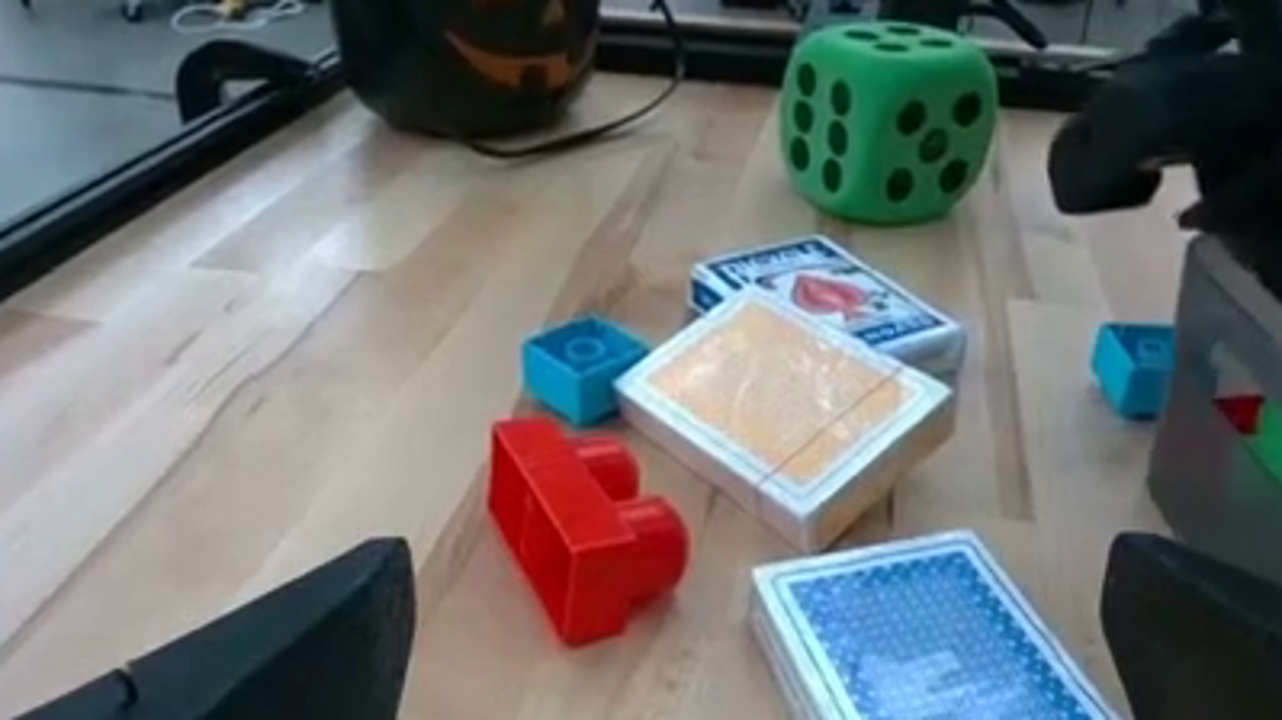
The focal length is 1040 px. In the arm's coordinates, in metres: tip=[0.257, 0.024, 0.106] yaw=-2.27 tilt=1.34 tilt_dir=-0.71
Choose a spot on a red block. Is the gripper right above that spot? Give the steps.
Red block: at (579, 522)
Going straight down, the gripper lands: below the picture
Offset right in the picture ≈ -0.032 m
Offset up in the picture ≈ 0.131 m
Picture right, in the arm's axes = (cos(yaw), sin(yaw)) = (cos(-2.27), sin(-2.27)) = (-0.644, -0.765)
Picture up, in the arm's axes = (-sin(yaw), cos(yaw)) = (0.765, -0.644)
Move = offset right * picture right + offset up * picture up = -0.032 * (-0.644, -0.765) + 0.131 * (0.765, -0.644) = (0.121, -0.060) m
New position = tip + move = (0.257, 0.024) + (0.121, -0.060) = (0.378, -0.036) m
Distance to move = sqrt(0.121^2 + (-0.060)^2) = 0.135 m
Lined up (within 0.02 m)? 0.135 >= 0.02, so no
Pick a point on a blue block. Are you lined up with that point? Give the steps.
Blue block: at (579, 368)
Going straight down, the gripper lands: below the picture
Offset right in the picture ≈ -0.039 m
Offset up in the picture ≈ 0.223 m
Picture right, in the arm's axes = (cos(yaw), sin(yaw)) = (cos(-2.27), sin(-2.27)) = (-0.644, -0.765)
Picture up, in the arm's axes = (-sin(yaw), cos(yaw)) = (0.765, -0.644)
Move = offset right * picture right + offset up * picture up = -0.039 * (-0.644, -0.765) + 0.223 * (0.765, -0.644) = (0.196, -0.114) m
New position = tip + move = (0.257, 0.024) + (0.196, -0.114) = (0.453, -0.090) m
Distance to move = sqrt(0.196^2 + (-0.114)^2) = 0.227 m
Lined up (within 0.02 m)? 0.227 >= 0.02, so no
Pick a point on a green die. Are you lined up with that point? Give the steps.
Green die: at (885, 120)
Going straight down, the gripper lands: below the picture
Offset right in the picture ≈ 0.091 m
Offset up in the picture ≈ 0.395 m
Picture right, in the arm's axes = (cos(yaw), sin(yaw)) = (cos(-2.27), sin(-2.27)) = (-0.644, -0.765)
Picture up, in the arm's axes = (-sin(yaw), cos(yaw)) = (0.765, -0.644)
Move = offset right * picture right + offset up * picture up = 0.091 * (-0.644, -0.765) + 0.395 * (0.765, -0.644) = (0.244, -0.324) m
New position = tip + move = (0.257, 0.024) + (0.244, -0.324) = (0.501, -0.300) m
Distance to move = sqrt(0.244^2 + (-0.324)^2) = 0.406 m
Lined up (within 0.02 m)? 0.406 >= 0.02, so no
